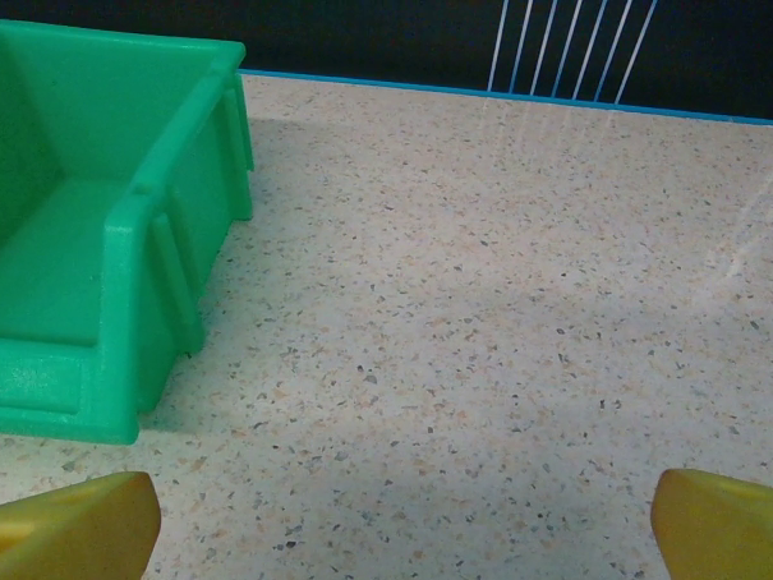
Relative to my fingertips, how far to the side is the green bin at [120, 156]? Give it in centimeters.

left: 15 centimeters

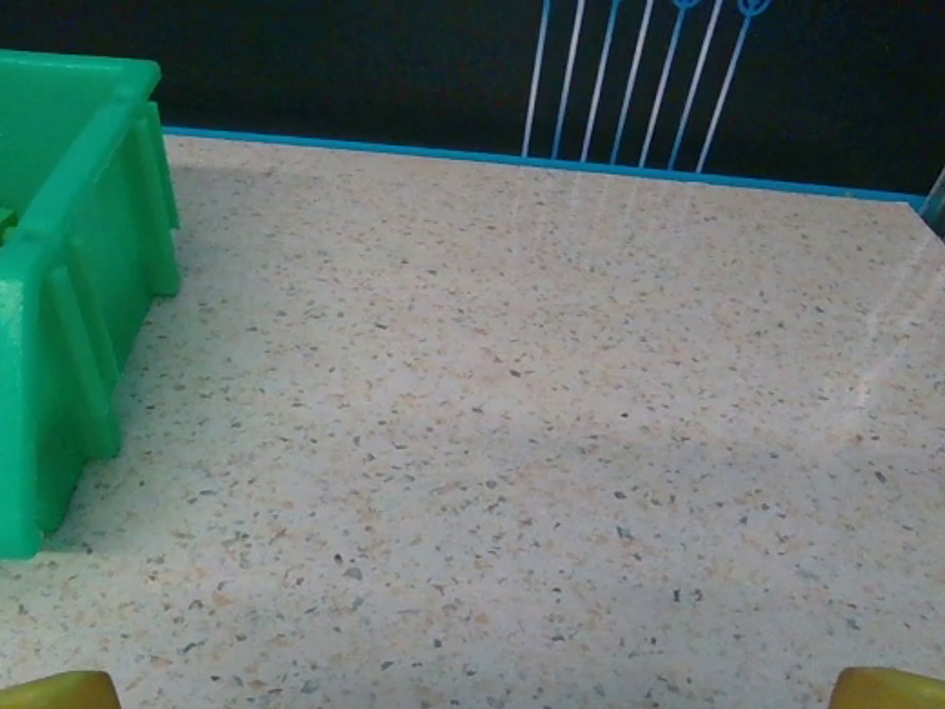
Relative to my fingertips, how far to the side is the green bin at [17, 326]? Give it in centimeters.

left: 10 centimeters

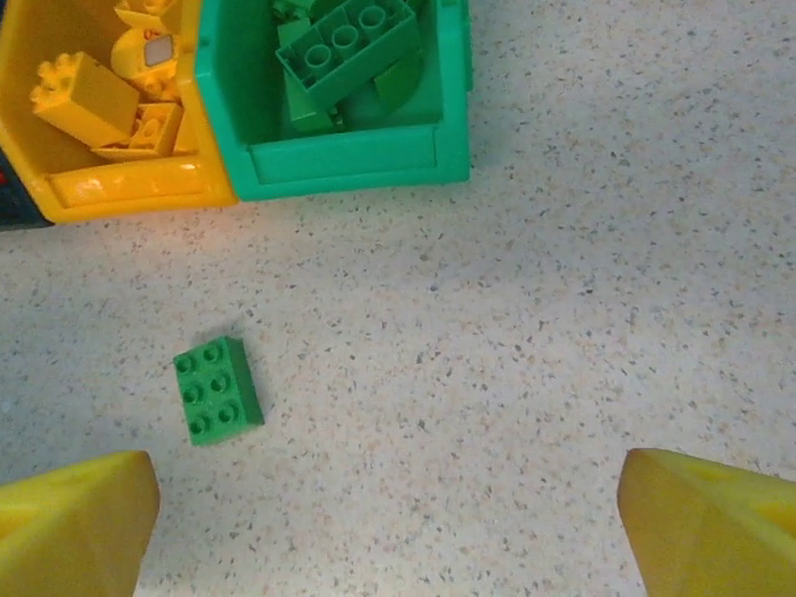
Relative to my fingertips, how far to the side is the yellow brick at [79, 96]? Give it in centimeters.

left: 16 centimeters

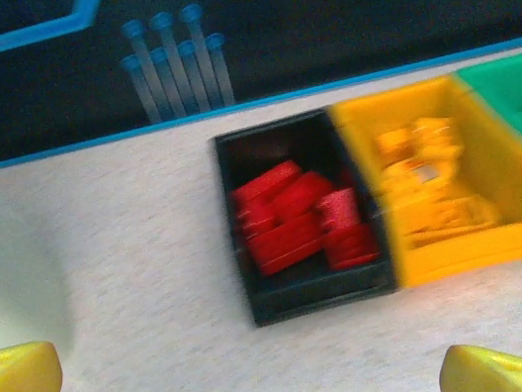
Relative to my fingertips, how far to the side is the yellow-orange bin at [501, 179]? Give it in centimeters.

right: 22 centimeters

